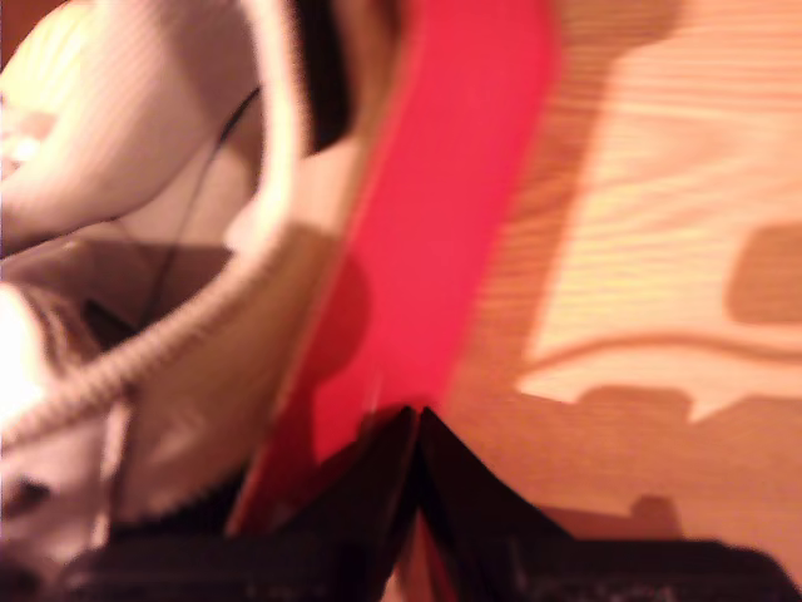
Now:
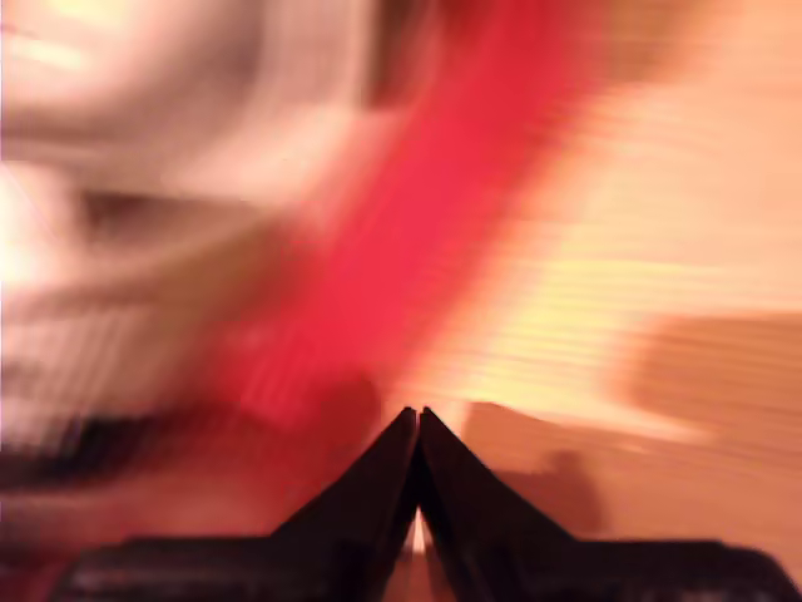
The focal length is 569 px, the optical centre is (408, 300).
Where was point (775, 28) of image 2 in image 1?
out of view
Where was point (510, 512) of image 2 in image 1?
on the gripper
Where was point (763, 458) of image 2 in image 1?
[612, 396]
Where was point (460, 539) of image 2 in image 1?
on the gripper
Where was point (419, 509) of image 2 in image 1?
on the gripper
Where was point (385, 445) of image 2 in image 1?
on the gripper
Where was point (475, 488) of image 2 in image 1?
on the gripper
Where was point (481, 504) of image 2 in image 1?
on the gripper
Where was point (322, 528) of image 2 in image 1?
on the gripper
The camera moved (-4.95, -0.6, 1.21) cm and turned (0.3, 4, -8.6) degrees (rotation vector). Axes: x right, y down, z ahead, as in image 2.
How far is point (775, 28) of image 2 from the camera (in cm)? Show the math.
Same point in image 1: out of view, so can't triangulate
Depth ≈ 18.0 cm
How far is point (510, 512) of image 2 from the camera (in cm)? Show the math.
Same point in image 1: it moves with the camera, so can't triangulate
Depth ≈ 8.5 cm
